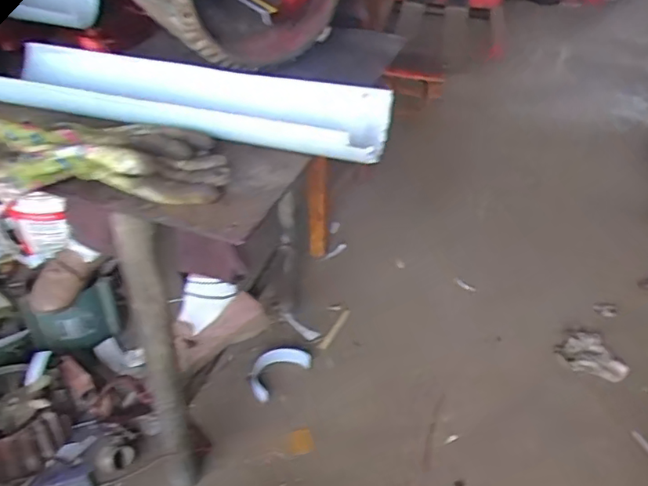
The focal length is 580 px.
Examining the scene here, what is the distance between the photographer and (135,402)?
3.878 feet

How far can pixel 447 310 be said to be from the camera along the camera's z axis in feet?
4.529

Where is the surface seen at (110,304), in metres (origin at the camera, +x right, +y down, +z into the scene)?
(-0.449, 0.130, 1.254)

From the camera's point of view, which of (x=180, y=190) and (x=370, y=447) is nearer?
(x=180, y=190)

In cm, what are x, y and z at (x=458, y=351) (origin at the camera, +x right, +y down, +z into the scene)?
(30.5, 24.5, 129.7)

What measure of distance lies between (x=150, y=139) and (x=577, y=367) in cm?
103.1

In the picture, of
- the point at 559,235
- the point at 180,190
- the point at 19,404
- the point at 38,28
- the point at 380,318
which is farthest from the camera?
the point at 559,235

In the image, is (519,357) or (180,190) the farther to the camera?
(519,357)

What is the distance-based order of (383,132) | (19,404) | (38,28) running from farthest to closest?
(19,404) > (38,28) > (383,132)

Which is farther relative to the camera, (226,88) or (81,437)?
(81,437)

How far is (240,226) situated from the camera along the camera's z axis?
22.34 inches

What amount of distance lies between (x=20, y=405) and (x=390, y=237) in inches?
37.95

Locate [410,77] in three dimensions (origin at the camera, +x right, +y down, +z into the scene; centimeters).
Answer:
(31.7, -60.0, 209.5)

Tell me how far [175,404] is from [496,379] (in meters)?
0.699

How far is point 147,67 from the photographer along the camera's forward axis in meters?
0.745

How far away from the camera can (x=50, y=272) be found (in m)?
1.157

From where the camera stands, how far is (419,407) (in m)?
1.192

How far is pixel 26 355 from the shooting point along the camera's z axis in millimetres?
1201

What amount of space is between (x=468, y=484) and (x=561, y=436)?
0.735ft

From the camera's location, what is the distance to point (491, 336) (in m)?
1.307

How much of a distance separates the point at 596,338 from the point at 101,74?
44.33 inches

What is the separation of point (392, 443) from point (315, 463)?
0.157 meters

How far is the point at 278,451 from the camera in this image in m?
1.081
